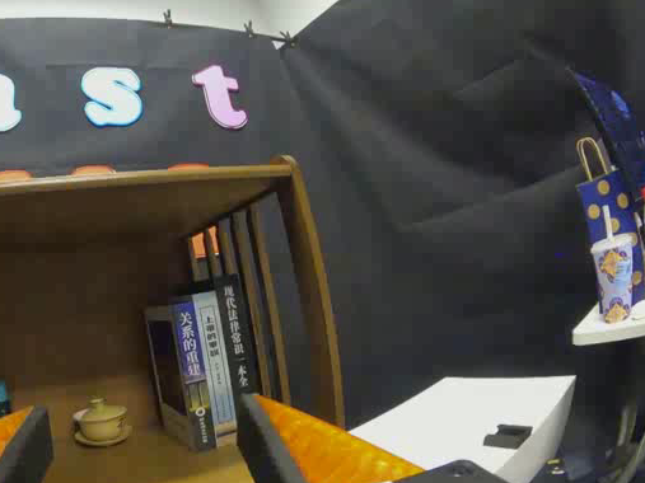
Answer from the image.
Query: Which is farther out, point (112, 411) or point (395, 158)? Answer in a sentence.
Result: Seen from the camera, of point (112, 411) and point (395, 158) the further one is point (395, 158).
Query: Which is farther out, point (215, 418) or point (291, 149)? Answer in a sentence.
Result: Seen from the camera, of point (215, 418) and point (291, 149) the further one is point (291, 149).
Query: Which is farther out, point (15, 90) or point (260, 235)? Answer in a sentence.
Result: Seen from the camera, of point (15, 90) and point (260, 235) the further one is point (15, 90).
